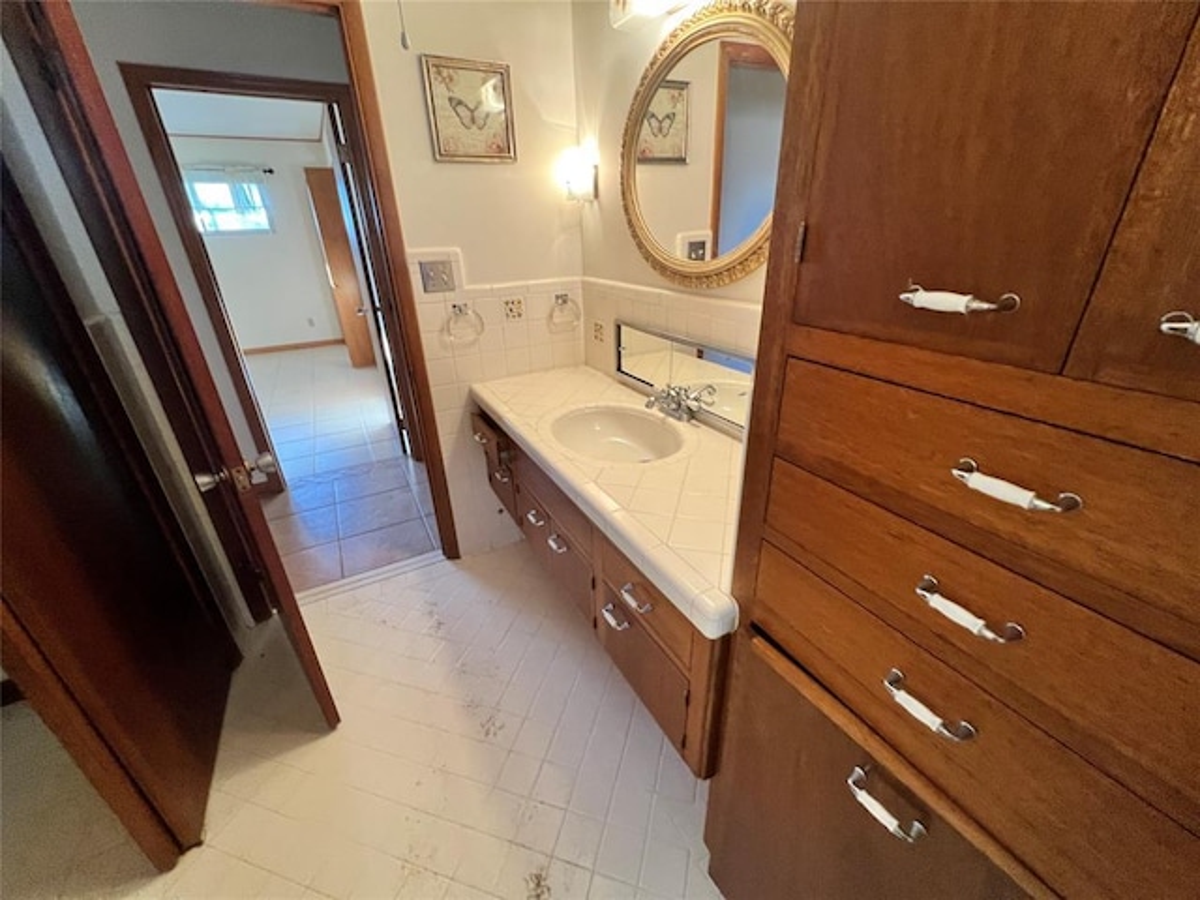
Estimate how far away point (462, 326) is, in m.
1.810
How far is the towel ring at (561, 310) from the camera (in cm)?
197.0
